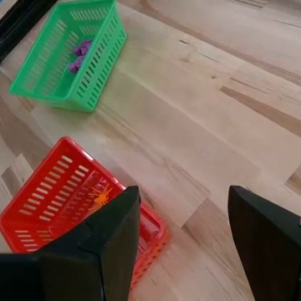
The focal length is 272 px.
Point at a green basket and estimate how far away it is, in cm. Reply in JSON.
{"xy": [67, 52], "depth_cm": 39.7}
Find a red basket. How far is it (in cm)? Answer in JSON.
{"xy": [69, 209], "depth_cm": 30.6}
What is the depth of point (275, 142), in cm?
24.9
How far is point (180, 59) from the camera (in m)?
0.33
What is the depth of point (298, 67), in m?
0.27
